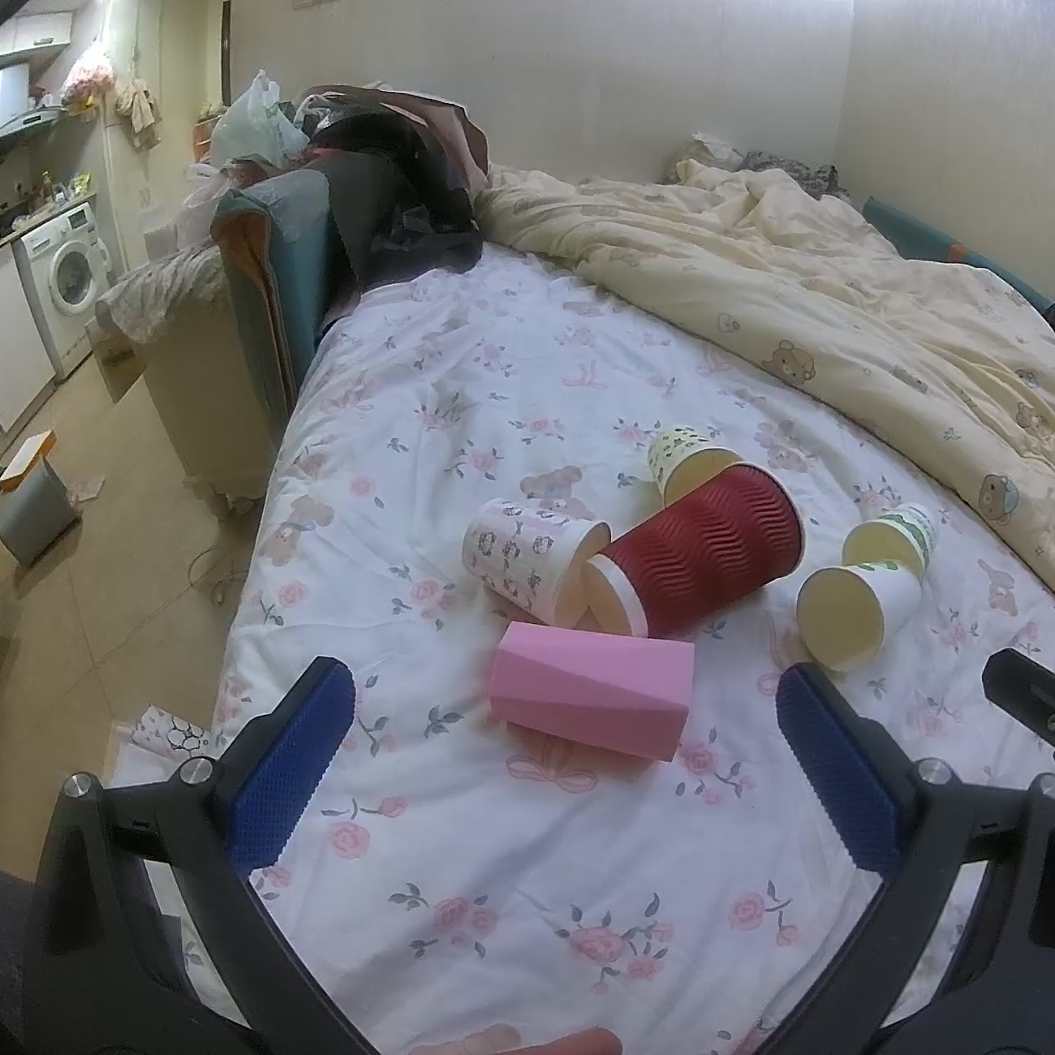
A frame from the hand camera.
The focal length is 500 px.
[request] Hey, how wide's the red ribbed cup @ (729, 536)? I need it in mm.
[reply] approx. 72 mm
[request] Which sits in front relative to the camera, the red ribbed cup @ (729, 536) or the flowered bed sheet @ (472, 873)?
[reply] the flowered bed sheet
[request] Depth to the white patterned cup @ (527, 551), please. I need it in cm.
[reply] approx. 27.4 cm
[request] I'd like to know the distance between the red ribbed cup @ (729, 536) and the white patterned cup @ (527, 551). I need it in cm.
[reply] approx. 11.7 cm
